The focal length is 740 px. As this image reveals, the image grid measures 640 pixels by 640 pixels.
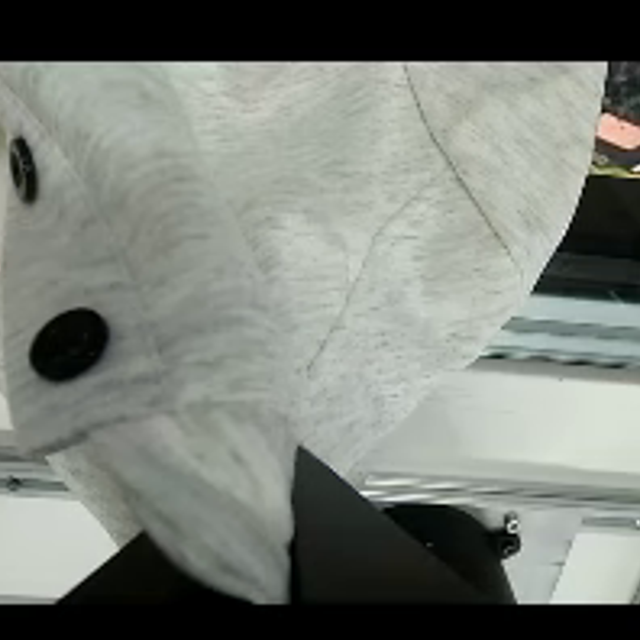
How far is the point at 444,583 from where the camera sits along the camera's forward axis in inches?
5.66

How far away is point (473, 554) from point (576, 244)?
0.662ft

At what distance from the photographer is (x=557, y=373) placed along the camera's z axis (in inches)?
17.93

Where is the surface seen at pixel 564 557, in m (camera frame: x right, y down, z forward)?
(0.172, 0.168, 0.526)

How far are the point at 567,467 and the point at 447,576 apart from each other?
1.222ft

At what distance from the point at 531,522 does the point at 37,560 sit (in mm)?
345

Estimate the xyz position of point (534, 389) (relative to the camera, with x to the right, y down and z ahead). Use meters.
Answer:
(0.130, 0.043, 0.459)

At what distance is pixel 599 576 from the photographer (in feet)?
1.785

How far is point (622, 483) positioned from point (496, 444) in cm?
9.5

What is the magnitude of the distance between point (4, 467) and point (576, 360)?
0.362 m

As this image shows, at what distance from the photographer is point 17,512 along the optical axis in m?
0.479

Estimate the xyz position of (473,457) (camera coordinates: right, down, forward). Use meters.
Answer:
(0.099, 0.089, 0.481)

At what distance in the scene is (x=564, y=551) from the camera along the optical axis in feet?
1.718

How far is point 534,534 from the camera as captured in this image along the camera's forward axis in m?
0.515

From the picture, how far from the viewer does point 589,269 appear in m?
0.425

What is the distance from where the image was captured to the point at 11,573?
0.504 metres

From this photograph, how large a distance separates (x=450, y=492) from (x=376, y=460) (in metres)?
0.056

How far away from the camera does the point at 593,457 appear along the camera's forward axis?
48.8 cm
